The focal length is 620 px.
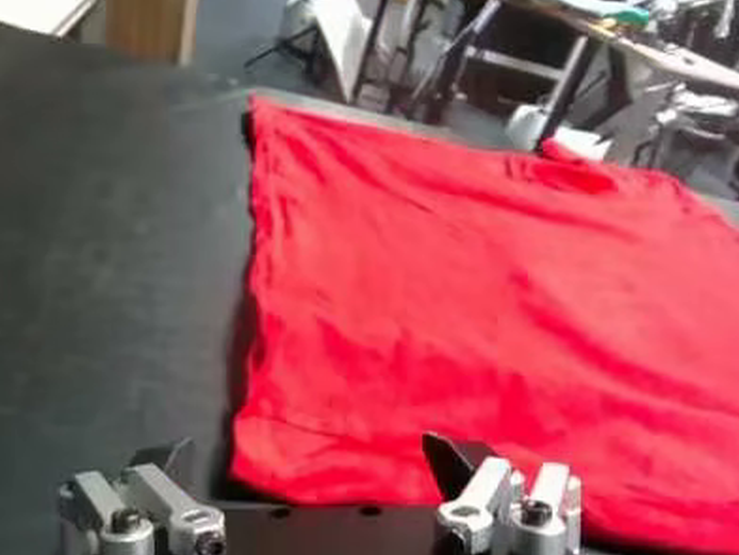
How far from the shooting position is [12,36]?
0.51m

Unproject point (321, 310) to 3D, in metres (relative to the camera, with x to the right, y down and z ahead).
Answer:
(-0.026, 0.017, 0.321)

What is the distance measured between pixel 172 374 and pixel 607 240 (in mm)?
407

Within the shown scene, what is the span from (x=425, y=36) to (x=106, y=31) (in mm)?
3034

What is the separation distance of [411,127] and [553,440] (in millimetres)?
407

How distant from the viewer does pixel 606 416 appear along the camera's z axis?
0.34m

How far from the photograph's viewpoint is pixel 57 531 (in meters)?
0.18

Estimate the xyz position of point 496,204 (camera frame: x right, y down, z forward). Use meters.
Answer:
(0.102, -0.059, 0.528)

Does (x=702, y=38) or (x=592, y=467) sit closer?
(x=592, y=467)

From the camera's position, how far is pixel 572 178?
0.64 m

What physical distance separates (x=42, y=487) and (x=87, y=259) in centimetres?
13.8

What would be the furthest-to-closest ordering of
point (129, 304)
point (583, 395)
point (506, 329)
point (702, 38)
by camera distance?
1. point (702, 38)
2. point (506, 329)
3. point (583, 395)
4. point (129, 304)

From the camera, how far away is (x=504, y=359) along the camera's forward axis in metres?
0.34

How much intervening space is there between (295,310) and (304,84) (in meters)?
3.03

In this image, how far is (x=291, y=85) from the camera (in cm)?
310.6

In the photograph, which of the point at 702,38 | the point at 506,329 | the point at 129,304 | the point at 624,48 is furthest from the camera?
the point at 702,38

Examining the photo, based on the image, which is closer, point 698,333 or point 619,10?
point 698,333

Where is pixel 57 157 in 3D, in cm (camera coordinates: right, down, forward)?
(-19.8, -7.6, 37.3)

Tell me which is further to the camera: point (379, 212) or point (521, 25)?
point (521, 25)

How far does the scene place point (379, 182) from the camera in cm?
48.2

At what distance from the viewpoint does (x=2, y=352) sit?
0.23m

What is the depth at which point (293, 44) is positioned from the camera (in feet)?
11.70

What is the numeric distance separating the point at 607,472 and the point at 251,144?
1.094ft
